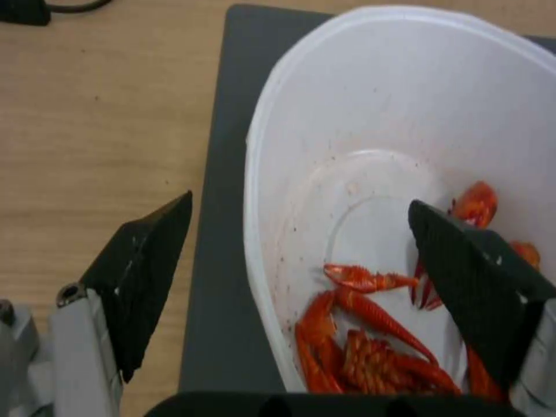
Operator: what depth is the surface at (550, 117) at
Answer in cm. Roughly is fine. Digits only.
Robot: 19
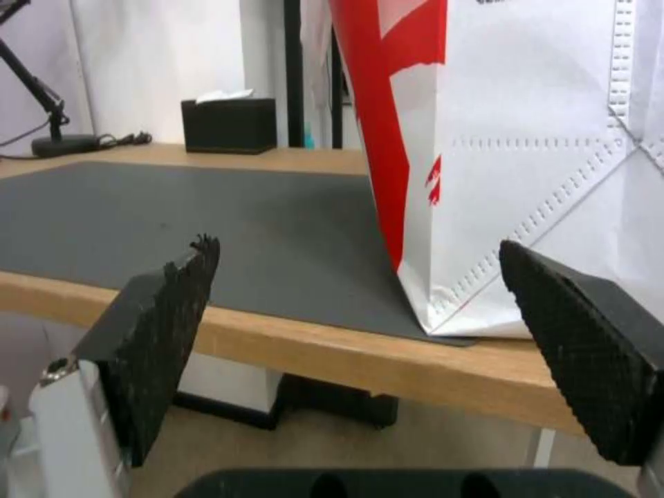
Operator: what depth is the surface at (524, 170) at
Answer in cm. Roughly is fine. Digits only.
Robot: 21
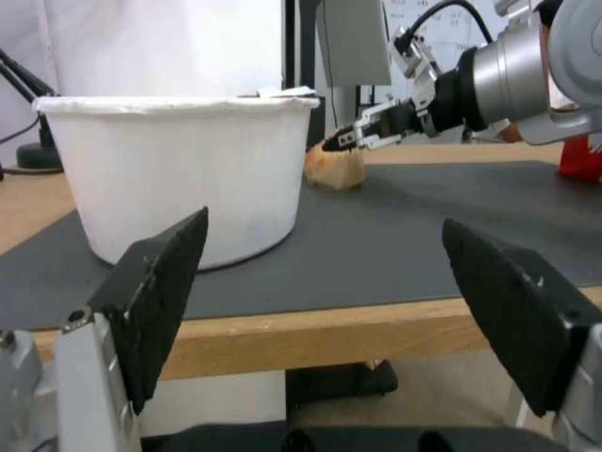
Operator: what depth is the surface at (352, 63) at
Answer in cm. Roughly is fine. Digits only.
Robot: 186
